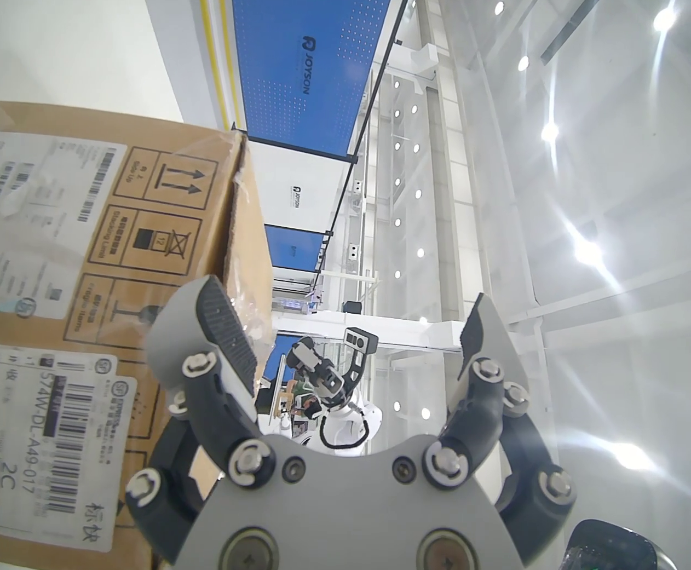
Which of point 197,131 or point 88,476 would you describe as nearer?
point 88,476

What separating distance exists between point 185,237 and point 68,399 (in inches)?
2.96

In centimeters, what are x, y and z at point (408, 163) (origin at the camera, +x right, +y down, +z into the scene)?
(201.1, -387.1, 822.5)

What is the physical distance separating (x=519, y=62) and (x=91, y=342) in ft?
29.77

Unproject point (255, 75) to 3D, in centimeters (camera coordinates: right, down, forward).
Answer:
(-65.3, -151.1, 183.3)

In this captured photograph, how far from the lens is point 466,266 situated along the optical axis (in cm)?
652.0

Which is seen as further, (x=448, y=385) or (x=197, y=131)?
(x=448, y=385)

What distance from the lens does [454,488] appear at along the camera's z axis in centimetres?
5.3

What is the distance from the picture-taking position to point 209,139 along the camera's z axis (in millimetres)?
139

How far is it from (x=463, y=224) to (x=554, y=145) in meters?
2.49

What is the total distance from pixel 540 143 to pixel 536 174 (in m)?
0.70

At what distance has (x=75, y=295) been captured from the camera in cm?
10.1

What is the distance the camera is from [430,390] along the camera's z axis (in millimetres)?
6840

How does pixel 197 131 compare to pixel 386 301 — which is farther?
pixel 386 301

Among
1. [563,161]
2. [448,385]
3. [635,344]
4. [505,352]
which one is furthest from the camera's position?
[448,385]

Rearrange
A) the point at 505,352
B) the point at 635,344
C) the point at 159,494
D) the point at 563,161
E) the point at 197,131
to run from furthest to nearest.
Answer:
the point at 563,161 > the point at 635,344 > the point at 197,131 > the point at 505,352 > the point at 159,494

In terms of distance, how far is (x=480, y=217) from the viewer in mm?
6998

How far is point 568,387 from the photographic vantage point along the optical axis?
4676 mm

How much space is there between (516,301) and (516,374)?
712.6cm

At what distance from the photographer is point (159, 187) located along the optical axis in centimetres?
12.4

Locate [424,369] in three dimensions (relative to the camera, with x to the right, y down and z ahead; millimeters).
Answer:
(2173, 2313, 7091)

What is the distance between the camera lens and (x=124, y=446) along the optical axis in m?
0.09

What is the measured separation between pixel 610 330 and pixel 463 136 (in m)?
6.27
